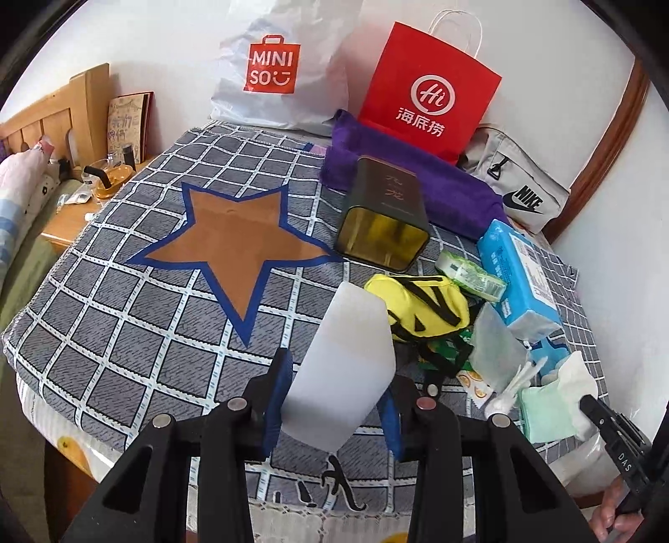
The range from the camera to the red paper bag at 426,92 is 34.8 centimeters.
Measured point to point, the spot at pixel 219,360 and the spot at pixel 529,183 are 67.5 centimeters apart.
The distance from the spot at pixel 264,427 to the red paper bag at 426,92 is 53.4 centimeters.
The camera depth at the dark tin box at 384,217 is 21.2 centimeters.
The purple cloth at 453,197 and the spot at pixel 264,427 differ in depth, and the closer of them is the spot at pixel 264,427.
The distance between the lens and the spot at pixel 329,283 is 23.2 centimeters.
Of the pair the checked cloth at 125,318 and the white sponge block at 347,359, the one farther out is the checked cloth.
